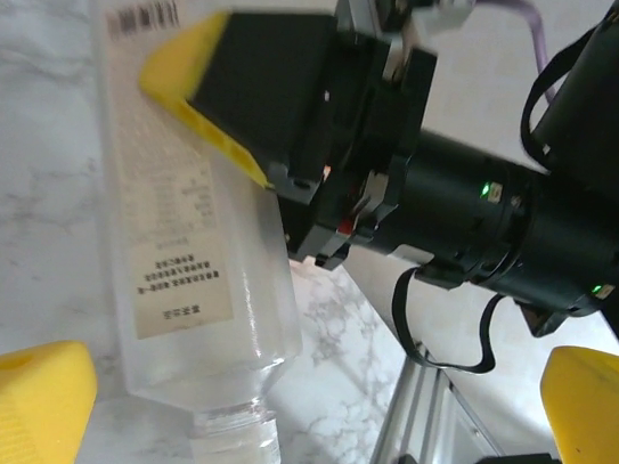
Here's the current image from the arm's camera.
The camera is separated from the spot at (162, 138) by 6.0 in.
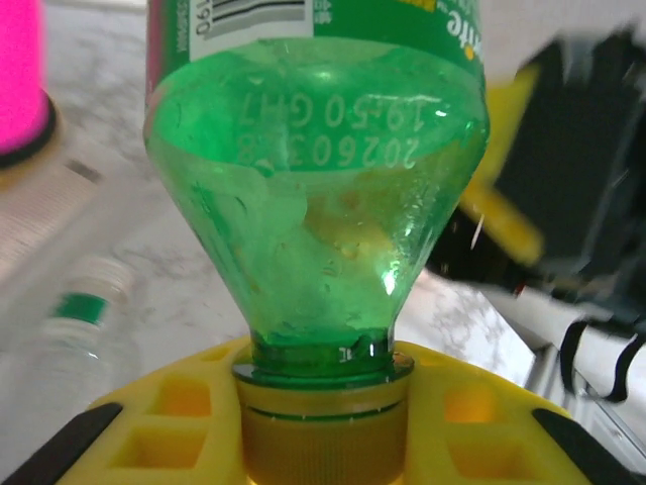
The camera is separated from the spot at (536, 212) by 4.3 in.
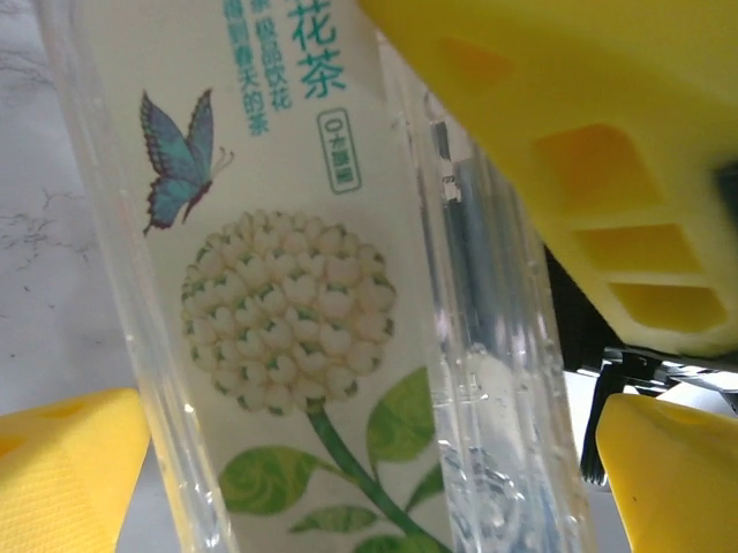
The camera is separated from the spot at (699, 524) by 2.7 in.
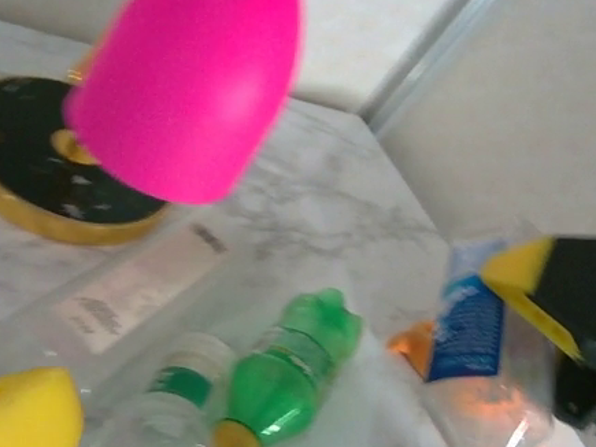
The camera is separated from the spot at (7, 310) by 12.6 in.
